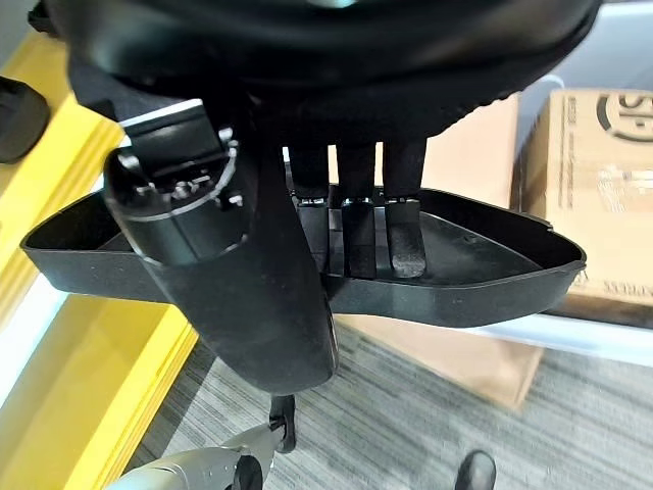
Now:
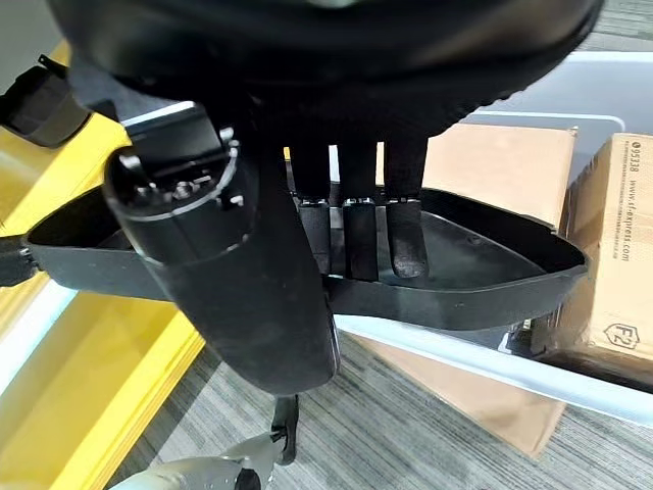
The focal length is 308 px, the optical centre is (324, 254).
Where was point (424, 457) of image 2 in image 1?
[419, 427]
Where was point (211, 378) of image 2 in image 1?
[205, 379]
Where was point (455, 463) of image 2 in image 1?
[448, 429]
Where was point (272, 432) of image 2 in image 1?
[270, 422]
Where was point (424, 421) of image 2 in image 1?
[416, 392]
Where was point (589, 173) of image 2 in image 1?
[534, 132]
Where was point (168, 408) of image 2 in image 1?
[165, 414]
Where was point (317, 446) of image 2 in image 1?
[316, 431]
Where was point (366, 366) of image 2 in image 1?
[356, 348]
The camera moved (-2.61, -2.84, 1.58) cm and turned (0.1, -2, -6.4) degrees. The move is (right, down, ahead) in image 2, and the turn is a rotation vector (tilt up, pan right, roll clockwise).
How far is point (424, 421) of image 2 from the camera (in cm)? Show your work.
In image 1: (416, 392)
Lens distortion: small
With the camera's turn undone = (416, 392) rotated by (-0.1, 2, 6.4) degrees = (412, 404)
Disparity in y = 404 - 421 = -17 px
Pixels from centre = 404 - 254 = 150 px
Depth = (focal length * move down - pixels from centre * move ahead) / disparity = (308 * (-2.84) - 150 * 1.58) / (-17) = (-874.72 - 237) / (-17) = -1111.72 / (-17) = 65.4 cm
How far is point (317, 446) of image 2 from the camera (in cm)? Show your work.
In image 1: (316, 431)
Lens distortion: small
With the camera's turn undone = (316, 431) rotated by (-0.1, 2, 6.4) degrees = (307, 430)
Disparity in y = 430 - 446 = -16 px
Pixels from centre = 430 - 254 = 176 px
Depth = (focal length * move down - pixels from centre * move ahead) / disparity = (308 * (-2.84) - 176 * 1.58) / (-16) = (-874.72 - 278.08) / (-16) = -1152.8 / (-16) = 72.0 cm
